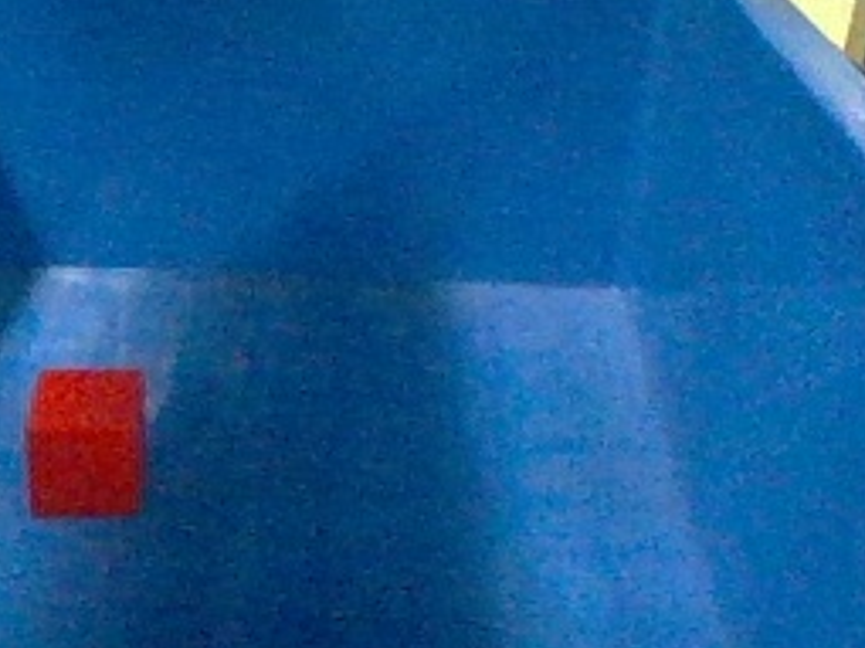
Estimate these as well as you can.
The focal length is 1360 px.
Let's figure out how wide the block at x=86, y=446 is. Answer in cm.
3.8

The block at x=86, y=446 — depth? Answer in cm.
43.5

